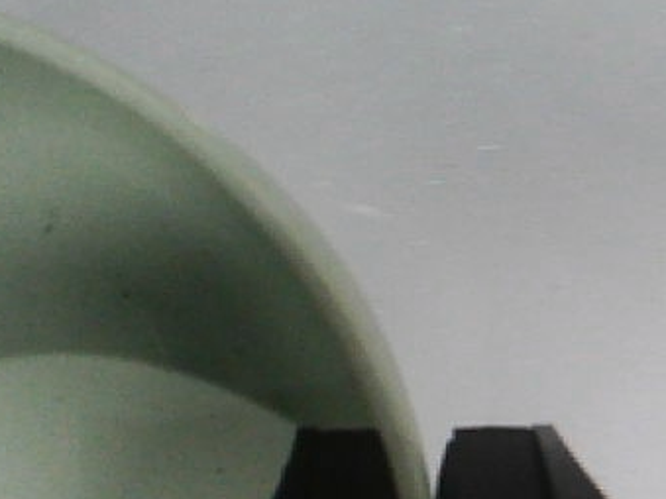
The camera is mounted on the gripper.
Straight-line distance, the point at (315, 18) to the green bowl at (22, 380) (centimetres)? 13.9 cm.
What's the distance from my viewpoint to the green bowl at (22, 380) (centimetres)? 16.7 cm.
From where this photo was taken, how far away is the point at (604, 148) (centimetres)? 25.3 cm.
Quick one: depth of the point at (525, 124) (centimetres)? 25.6 cm.
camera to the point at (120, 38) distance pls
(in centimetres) 27.5 cm.
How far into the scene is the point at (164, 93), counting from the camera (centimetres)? 27.2 cm.
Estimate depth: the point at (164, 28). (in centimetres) 27.3 cm.
